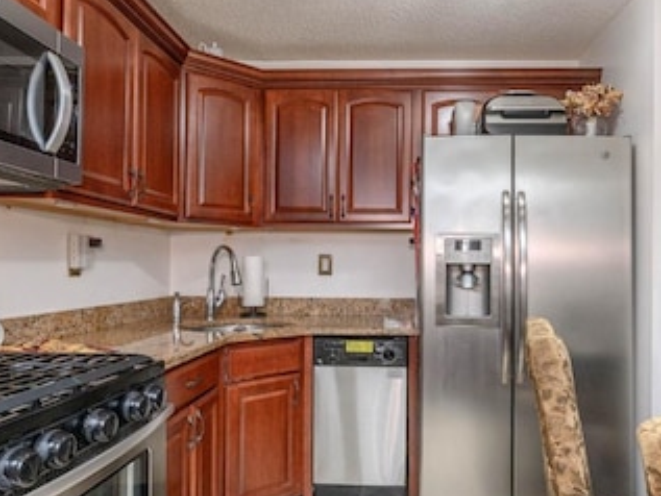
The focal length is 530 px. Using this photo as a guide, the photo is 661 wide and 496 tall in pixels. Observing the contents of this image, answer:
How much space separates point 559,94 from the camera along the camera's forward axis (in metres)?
2.79

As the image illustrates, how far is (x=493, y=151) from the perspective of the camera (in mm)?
2250

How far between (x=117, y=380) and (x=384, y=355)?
54.7 inches

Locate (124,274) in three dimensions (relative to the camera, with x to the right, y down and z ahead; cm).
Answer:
(-99, 13, 276)

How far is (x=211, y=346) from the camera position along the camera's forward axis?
2.17 m

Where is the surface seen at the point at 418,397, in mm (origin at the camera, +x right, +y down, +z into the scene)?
(430, 713, 2489)

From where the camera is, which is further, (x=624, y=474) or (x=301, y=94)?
(x=301, y=94)

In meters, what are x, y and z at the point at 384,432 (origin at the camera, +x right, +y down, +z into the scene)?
(0.27, 0.89, 2.53)

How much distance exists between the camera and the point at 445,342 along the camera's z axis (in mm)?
2274

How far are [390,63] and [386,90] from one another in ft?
0.90

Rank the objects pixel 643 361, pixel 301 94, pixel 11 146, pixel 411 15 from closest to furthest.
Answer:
1. pixel 11 146
2. pixel 643 361
3. pixel 411 15
4. pixel 301 94

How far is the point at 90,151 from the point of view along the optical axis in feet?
6.32

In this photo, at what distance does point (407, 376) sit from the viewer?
2510 millimetres

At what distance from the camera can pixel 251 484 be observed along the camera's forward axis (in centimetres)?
240

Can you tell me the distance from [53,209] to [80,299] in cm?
43

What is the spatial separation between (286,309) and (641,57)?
7.28 feet

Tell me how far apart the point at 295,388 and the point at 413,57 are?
190 cm

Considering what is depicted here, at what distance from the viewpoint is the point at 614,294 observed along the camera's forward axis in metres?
2.14

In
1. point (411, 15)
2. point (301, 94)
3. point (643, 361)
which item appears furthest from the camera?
point (301, 94)

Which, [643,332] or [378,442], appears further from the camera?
[378,442]

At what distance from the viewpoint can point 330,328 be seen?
2591 mm

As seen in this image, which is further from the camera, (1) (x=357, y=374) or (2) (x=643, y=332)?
(1) (x=357, y=374)

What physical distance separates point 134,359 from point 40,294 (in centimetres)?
82
